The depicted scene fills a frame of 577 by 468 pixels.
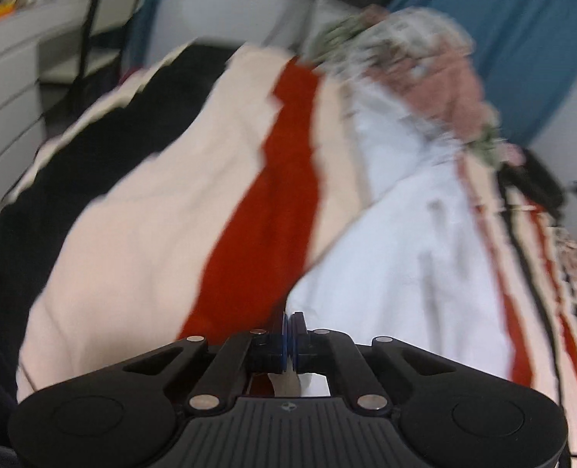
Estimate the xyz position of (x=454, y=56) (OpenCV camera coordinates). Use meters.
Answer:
(0.712, -0.785, 0.916)

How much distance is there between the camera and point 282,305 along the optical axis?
0.22m

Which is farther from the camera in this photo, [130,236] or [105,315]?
[130,236]

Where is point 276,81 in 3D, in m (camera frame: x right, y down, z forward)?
(-0.022, -0.284, 0.480)

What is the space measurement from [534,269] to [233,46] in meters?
0.88

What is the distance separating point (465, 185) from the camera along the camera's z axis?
540 millimetres

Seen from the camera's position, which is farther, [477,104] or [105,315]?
[477,104]

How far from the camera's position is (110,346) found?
0.15 metres

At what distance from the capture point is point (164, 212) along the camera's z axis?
23.2 centimetres

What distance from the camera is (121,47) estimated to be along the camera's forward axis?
3.336 feet

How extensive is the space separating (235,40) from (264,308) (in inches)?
67.38

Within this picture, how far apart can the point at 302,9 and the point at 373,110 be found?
109.7 centimetres

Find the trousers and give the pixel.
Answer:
[402,259]

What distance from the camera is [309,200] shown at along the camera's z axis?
12.21 inches

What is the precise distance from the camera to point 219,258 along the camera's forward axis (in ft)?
0.74

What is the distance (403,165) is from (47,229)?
1.597 ft

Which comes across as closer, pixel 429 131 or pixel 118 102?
pixel 118 102

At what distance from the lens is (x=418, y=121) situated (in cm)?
61.3
